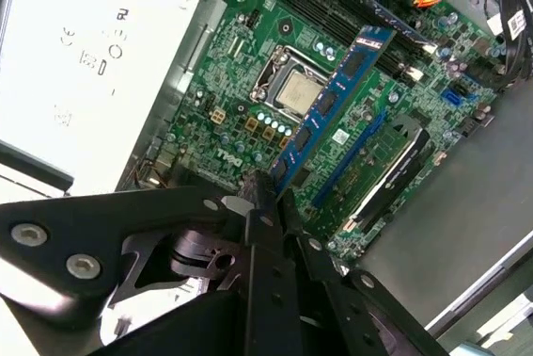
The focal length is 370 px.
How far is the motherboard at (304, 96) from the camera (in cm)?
34.3
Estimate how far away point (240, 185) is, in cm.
37.1
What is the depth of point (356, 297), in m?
0.10
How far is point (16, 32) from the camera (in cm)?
17.7
